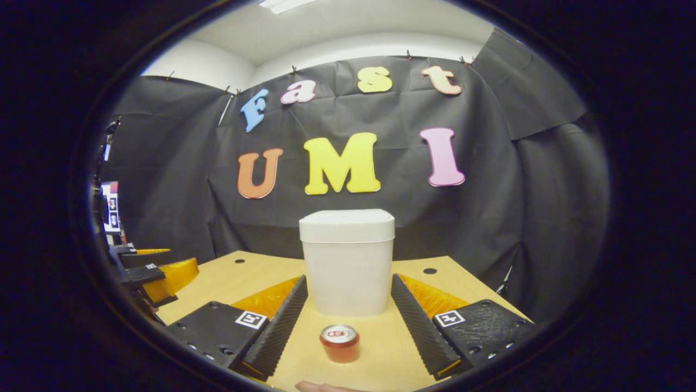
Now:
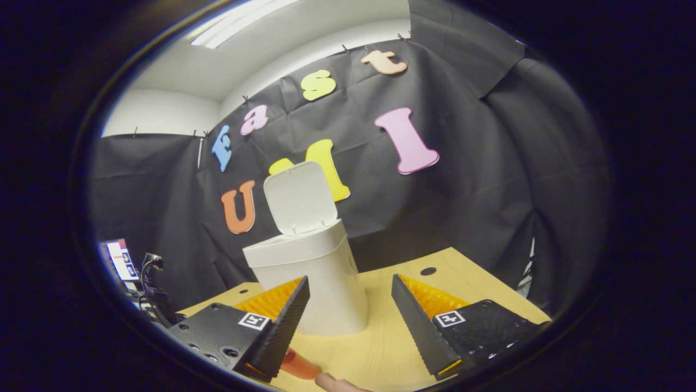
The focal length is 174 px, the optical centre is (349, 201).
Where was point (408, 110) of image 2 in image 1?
[451, 132]
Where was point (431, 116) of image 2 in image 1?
[467, 143]
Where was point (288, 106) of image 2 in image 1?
[339, 90]
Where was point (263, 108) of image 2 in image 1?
[311, 83]
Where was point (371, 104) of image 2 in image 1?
[419, 115]
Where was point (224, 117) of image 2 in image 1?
[264, 81]
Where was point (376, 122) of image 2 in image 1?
[421, 133]
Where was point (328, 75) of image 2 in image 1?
[387, 74]
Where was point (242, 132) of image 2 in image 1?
[283, 100]
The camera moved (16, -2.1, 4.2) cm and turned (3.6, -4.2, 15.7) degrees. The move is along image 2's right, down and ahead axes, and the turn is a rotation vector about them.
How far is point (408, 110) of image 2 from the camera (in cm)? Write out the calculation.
In image 1: (451, 132)
Lens distortion: too large to triangulate
Depth ≈ 57.5 cm
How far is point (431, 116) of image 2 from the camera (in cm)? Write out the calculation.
In image 1: (467, 143)
Lens distortion: too large to triangulate
Depth ≈ 55.0 cm
